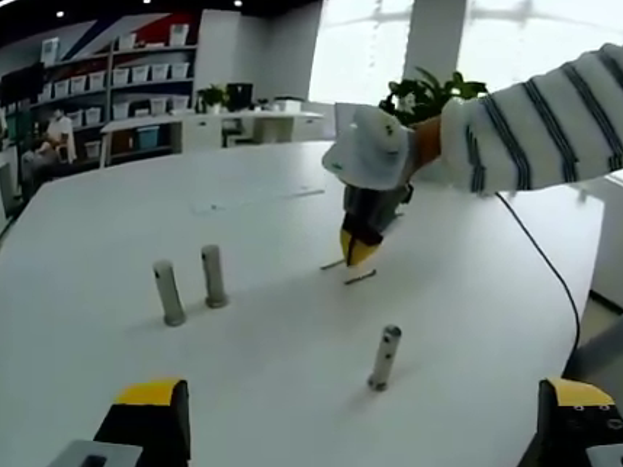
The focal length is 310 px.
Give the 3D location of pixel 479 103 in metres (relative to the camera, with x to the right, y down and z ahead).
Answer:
(0.157, -0.129, 0.245)

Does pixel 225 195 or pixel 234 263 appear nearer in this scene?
pixel 234 263

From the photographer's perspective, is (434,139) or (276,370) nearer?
(276,370)

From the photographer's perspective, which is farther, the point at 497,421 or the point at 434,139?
the point at 434,139

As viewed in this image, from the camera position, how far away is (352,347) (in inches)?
10.74

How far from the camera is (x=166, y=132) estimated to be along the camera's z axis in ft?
14.180

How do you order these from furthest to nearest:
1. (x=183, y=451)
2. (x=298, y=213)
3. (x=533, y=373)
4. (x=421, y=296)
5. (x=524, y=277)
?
(x=298, y=213) → (x=524, y=277) → (x=421, y=296) → (x=533, y=373) → (x=183, y=451)

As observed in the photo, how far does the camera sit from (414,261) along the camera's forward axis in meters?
0.427

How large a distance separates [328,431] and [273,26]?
6.081 meters

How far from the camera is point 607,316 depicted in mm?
1363

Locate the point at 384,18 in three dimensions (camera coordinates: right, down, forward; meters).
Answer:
(0.733, -2.546, 2.885)

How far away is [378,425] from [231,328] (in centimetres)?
16.5

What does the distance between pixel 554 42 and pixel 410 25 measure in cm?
147.8

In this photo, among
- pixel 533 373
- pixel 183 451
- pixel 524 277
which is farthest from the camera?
pixel 524 277

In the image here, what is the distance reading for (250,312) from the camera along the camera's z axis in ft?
1.019

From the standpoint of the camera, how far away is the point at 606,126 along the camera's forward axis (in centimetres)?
16.0

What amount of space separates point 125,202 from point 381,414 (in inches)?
24.64

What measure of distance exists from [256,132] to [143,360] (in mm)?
4023

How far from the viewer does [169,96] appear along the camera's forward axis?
14.088 feet

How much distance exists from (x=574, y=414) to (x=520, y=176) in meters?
0.242

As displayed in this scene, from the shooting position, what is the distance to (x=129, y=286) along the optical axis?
0.329m

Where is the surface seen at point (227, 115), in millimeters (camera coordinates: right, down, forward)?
(-893, -1208, 2921)

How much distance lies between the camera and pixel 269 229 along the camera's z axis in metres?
0.494
